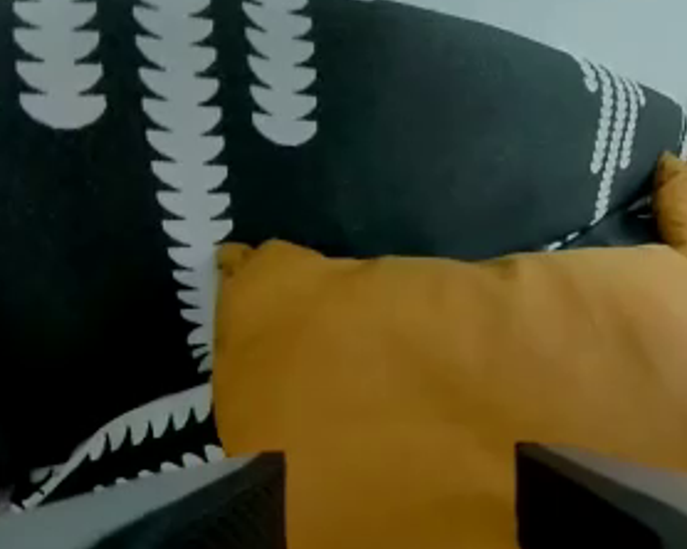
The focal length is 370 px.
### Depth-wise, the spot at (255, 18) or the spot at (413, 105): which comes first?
spot at (255, 18)

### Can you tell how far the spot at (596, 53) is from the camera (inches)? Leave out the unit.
18.6

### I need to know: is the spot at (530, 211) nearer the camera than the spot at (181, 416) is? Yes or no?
No.

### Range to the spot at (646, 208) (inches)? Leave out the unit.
27.1

